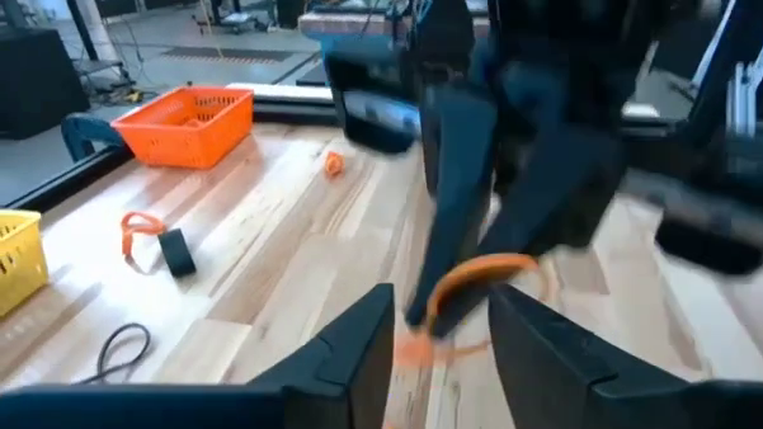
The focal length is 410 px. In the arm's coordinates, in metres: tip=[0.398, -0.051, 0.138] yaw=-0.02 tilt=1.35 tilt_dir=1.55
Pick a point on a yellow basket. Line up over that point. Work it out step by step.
Yellow basket: pixel (23, 268)
Where the gripper would land: (444, 341)
Gap right in the image ≈ -0.297 m
Gap up in the image ≈ 0.159 m
Image right, in the arm's axes = (cos(yaw), sin(yaw)) = (cos(-0.02), sin(-0.02)) = (1.000, -0.020)
Image up, in the arm's axes = (-sin(yaw), cos(yaw)) = (0.020, 1.000)
Move = gap right * image right + gap up * image up = -0.297 * (1.000, -0.020) + 0.159 * (0.020, 1.000) = (-0.294, 0.165) m
Target = tip + move = (0.398, -0.051) + (-0.294, 0.165) = (0.104, 0.114) m
Length of the move = sqrt((-0.294)^2 + 0.165^2) = 0.337 m
Lined up before the move (within 0.02 m)? 0.337 >= 0.02, so no
